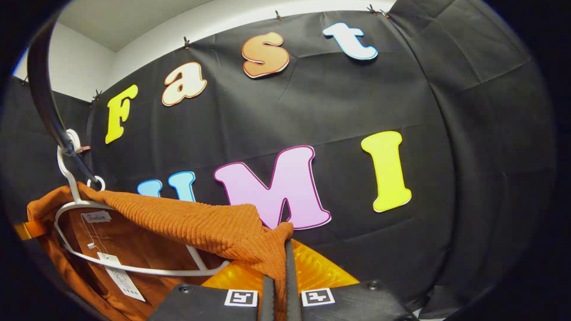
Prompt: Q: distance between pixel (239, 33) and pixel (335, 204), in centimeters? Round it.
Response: Around 92 cm

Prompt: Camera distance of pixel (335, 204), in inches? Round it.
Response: Around 22 in

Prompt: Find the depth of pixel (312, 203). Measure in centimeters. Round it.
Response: Around 56 cm

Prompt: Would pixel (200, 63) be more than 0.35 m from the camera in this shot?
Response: Yes

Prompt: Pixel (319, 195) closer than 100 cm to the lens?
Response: Yes

